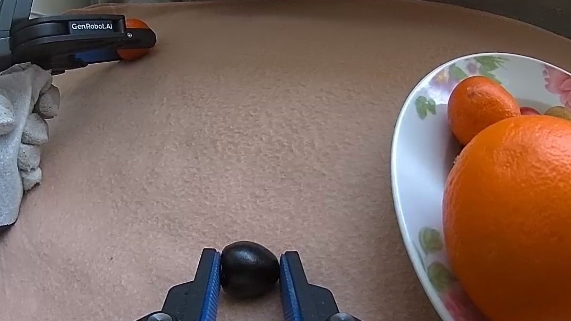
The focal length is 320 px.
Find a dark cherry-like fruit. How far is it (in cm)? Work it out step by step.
Pixel: (248, 264)
Edge pixels: (249, 241), (249, 298)
Size in pixels = 298 − 241 = 57 px
True size ≈ 2.2 cm
Depth = focal length × true size / size in pixels = 320 × 2.2 / 57 = 12.4 cm
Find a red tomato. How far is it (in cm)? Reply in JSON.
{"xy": [128, 54], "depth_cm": 27.6}
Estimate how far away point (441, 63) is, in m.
0.18
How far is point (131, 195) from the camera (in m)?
0.18
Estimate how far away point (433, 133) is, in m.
0.13
